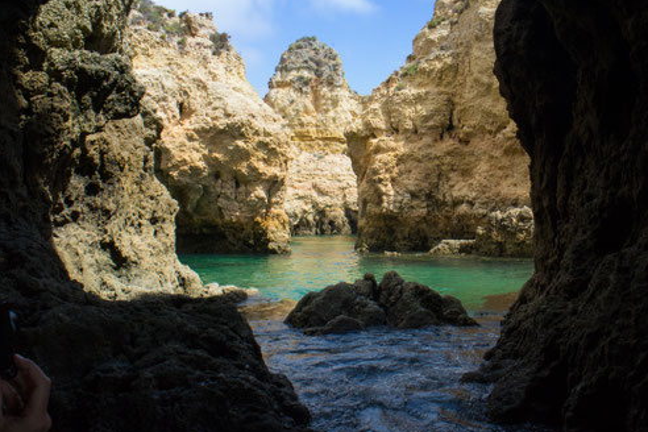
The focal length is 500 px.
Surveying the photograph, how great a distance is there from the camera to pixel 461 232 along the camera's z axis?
25.4m

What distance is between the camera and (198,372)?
326 cm

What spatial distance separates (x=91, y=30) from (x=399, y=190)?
2129cm

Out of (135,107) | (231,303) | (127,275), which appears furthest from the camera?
(127,275)

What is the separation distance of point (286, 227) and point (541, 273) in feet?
75.5

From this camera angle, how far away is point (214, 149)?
25.2m

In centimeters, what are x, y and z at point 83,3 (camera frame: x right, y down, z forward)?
(-316, -280, 679)

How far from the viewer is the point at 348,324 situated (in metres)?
8.37

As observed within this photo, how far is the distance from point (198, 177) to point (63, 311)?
22.3 m

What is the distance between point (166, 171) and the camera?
952 inches

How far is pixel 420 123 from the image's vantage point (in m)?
26.7

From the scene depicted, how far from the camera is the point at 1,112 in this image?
16.2ft

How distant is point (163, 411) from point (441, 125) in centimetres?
2516

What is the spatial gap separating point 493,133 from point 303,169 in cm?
3185

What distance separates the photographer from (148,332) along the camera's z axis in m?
3.53

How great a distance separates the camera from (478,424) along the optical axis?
3808 millimetres

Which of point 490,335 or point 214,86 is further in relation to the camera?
point 214,86

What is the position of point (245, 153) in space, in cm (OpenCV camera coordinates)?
(-393, -316, 2554)

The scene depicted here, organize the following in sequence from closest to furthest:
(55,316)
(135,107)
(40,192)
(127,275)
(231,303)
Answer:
(55,316)
(231,303)
(40,192)
(135,107)
(127,275)

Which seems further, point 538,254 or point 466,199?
point 466,199

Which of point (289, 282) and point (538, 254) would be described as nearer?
point (538, 254)

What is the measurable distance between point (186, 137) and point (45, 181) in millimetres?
19321

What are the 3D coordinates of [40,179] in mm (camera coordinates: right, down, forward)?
(-3101, -396, 5664)
